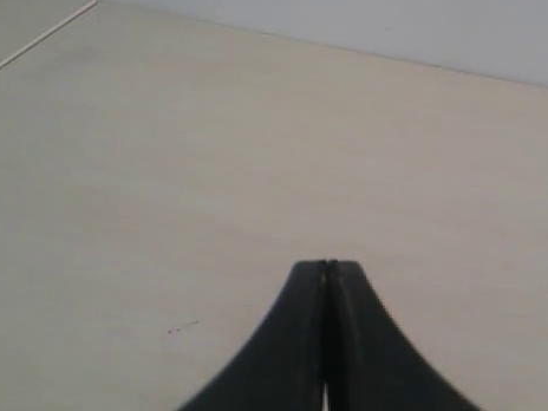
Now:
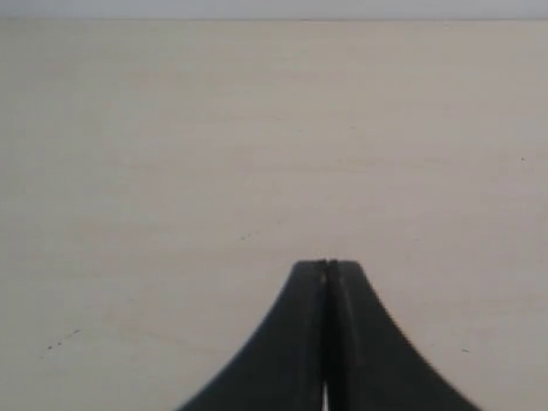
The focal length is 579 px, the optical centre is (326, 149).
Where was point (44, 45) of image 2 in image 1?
[197, 44]
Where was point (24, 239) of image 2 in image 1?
[161, 223]
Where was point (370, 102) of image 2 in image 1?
[493, 162]
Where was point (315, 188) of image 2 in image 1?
[429, 237]
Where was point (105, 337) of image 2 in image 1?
[221, 334]
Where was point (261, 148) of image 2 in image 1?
[381, 185]
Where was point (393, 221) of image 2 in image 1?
[504, 290]
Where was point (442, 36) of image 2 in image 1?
out of view
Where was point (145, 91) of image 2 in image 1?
[281, 106]
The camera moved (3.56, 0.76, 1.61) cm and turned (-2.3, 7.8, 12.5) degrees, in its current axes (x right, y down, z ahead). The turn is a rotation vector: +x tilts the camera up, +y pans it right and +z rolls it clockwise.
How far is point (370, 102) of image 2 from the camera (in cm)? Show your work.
In image 1: (493, 162)
Lens distortion: small
With the camera's turn undone = (493, 162) rotated by (2.3, -7.8, -12.5) degrees = (407, 112)
Shift in x = 407 − 370 = 37 px
Pixels from centre = 407 − 326 = 81 px
Depth = (focal length × move right − pixels from centre × move ahead) / shift = (579 × 3.56 − 81 × 1.61) / 37 = (2061.24 − 130.41) / 37 = 1930.83 / 37 = 52.2 cm
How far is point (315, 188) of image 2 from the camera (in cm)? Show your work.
In image 1: (429, 237)
Lens distortion: small
With the camera's turn undone = (429, 237) rotated by (2.3, -7.8, -12.5) degrees = (363, 197)
Shift in x = 363 − 315 = 48 px
Pixels from centre = 363 − 326 = 37 px
Depth = (focal length × move right − pixels from centre × move ahead) / shift = (579 × 3.56 − 37 × 1.61) / 48 = (2061.24 − 59.57) / 48 = 2001.67 / 48 = 41.7 cm
